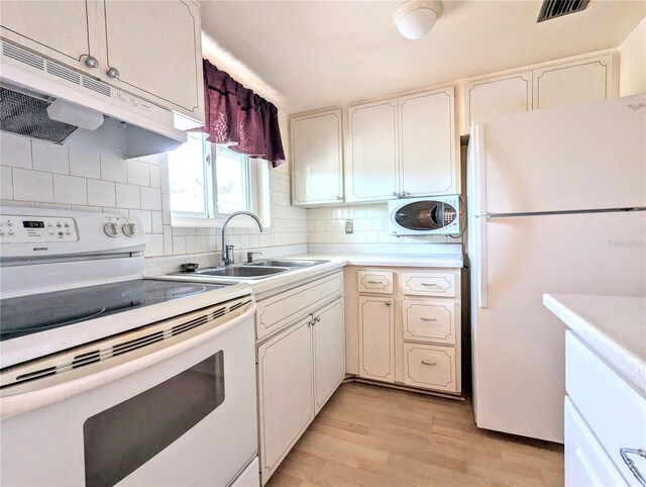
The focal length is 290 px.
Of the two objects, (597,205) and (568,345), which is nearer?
(568,345)

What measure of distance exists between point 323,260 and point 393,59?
52.8 inches

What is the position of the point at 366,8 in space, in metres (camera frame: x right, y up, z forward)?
(0.21, 1.12, 1.39)

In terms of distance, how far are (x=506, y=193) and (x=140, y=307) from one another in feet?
5.23

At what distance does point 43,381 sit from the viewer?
52 centimetres

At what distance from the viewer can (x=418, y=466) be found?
142 cm

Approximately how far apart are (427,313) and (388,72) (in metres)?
1.64

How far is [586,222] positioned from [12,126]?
2.24 metres

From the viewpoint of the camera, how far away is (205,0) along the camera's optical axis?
1304mm

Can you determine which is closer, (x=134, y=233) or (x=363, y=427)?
(x=134, y=233)

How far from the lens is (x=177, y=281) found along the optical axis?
123 centimetres

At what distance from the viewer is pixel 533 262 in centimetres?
143

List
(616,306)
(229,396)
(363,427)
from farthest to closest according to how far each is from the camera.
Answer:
(363,427) > (229,396) > (616,306)

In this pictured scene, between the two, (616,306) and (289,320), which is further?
(289,320)

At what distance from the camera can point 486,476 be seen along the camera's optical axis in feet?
4.42

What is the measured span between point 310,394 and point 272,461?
38 centimetres

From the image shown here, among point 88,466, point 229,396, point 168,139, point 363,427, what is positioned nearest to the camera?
point 88,466

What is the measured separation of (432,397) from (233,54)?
251 centimetres

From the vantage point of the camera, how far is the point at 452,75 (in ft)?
6.67

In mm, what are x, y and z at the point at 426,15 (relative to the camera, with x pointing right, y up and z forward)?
(487, 1070, 1379)

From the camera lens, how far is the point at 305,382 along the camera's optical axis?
155cm

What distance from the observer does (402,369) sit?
2029mm

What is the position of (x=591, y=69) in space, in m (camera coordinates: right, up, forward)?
(1.66, 1.07, 1.81)
